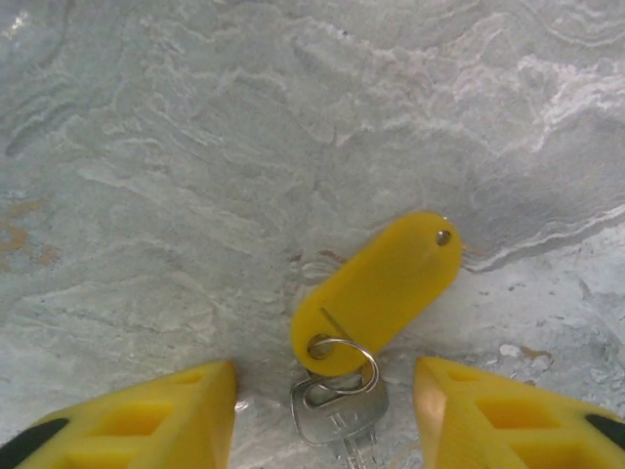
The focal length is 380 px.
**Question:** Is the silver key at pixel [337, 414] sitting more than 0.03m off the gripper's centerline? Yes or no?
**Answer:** no

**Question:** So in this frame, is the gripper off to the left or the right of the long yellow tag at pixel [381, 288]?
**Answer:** left

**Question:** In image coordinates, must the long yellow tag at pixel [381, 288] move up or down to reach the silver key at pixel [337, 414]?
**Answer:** down

